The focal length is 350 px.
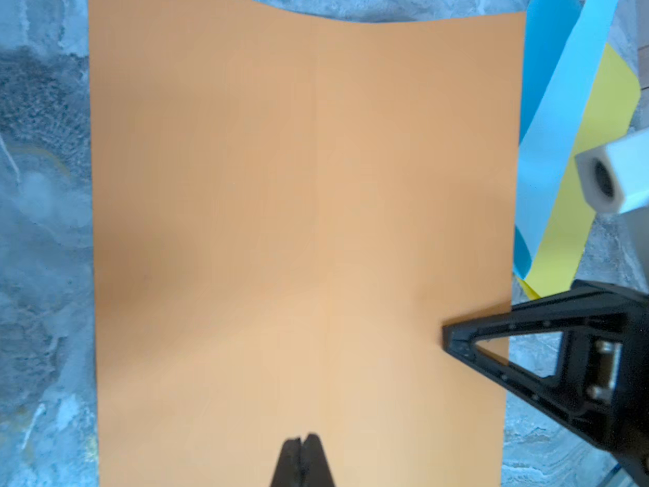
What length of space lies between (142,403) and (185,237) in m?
0.07

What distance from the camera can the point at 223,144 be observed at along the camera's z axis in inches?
6.16

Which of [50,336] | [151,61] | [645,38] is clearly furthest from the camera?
[645,38]

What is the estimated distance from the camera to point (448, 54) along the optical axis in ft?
0.64

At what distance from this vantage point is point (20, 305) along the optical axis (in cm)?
11.5

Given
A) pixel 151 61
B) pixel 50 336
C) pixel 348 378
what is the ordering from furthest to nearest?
pixel 348 378, pixel 151 61, pixel 50 336

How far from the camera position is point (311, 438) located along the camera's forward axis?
9.0 centimetres

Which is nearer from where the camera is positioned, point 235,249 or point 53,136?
point 53,136

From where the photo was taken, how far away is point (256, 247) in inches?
6.43

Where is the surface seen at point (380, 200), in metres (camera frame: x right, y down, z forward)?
(0.029, -0.021, 0.188)

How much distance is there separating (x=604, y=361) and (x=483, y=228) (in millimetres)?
75

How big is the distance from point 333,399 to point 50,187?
152mm

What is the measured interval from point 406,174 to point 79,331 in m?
0.16

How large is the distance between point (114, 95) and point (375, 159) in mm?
124

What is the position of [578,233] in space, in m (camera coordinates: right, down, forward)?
(0.233, -0.008, 0.338)

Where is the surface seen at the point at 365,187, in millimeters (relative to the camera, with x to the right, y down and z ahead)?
(21, -28, 188)

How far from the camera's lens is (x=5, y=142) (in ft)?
0.37

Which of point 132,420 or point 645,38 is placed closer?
point 132,420

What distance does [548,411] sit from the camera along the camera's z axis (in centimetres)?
17.0

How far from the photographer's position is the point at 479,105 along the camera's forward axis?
19.5cm

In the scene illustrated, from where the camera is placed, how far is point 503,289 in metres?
0.20

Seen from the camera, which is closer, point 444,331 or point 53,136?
point 53,136

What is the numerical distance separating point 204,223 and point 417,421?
14.8cm
